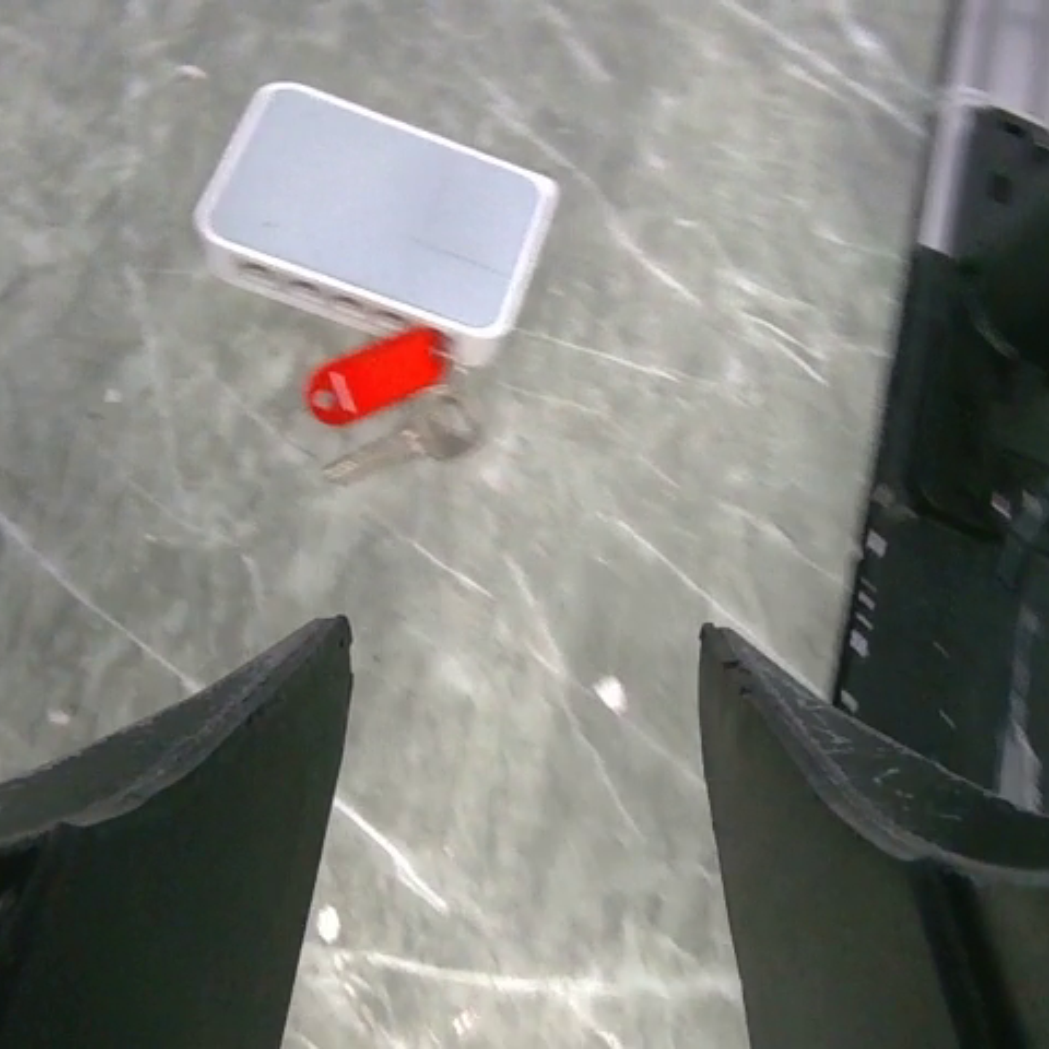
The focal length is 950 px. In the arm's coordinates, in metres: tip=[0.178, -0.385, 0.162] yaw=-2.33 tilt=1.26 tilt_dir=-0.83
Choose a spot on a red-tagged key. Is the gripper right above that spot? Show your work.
Red-tagged key: pixel (387, 372)
Spot straight below the gripper: (433, 759)
Gap right in the picture ≈ -0.024 m
Gap up in the picture ≈ 0.118 m
Picture right, in the arm's axes = (cos(yaw), sin(yaw)) = (cos(-2.33), sin(-2.33)) = (-0.688, -0.725)
Picture up, in the arm's axes = (-sin(yaw), cos(yaw)) = (0.725, -0.688)
Move = gap right · picture right + gap up · picture up = -0.024 · (-0.688, -0.725) + 0.118 · (0.725, -0.688) = (0.102, -0.064) m
New position = tip + move = (0.178, -0.385) + (0.102, -0.064) = (0.280, -0.449) m
Distance to move = √(0.102² + (-0.064)²) = 0.120 m
Lined up (within 0.02 m)? 0.120 ≥ 0.02, so no
